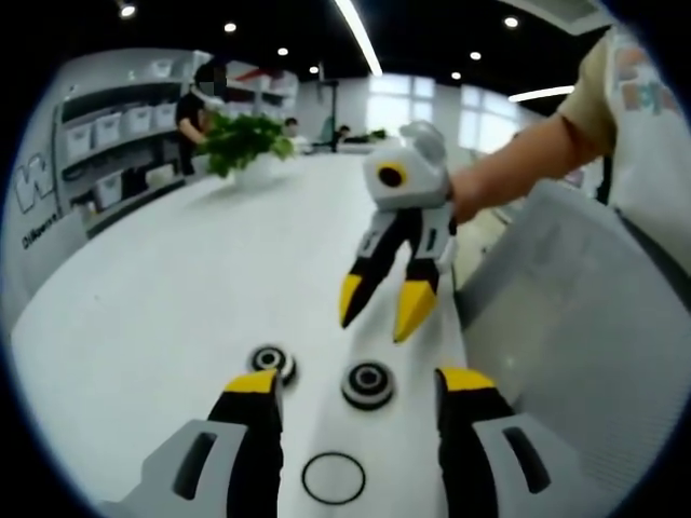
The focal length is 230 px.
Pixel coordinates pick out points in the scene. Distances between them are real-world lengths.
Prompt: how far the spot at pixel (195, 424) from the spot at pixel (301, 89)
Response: Close to 5643 mm.

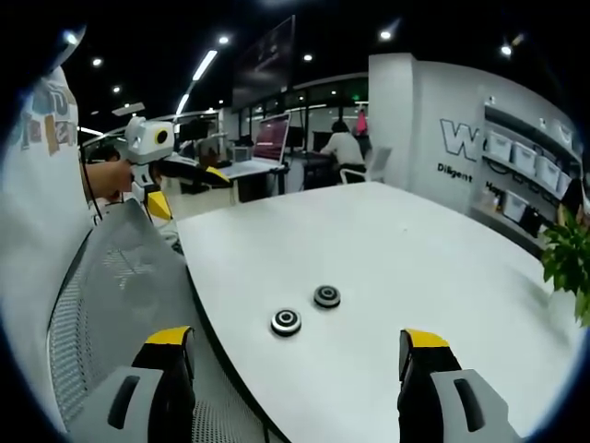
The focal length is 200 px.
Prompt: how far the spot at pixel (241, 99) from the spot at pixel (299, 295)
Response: Close to 970 mm.

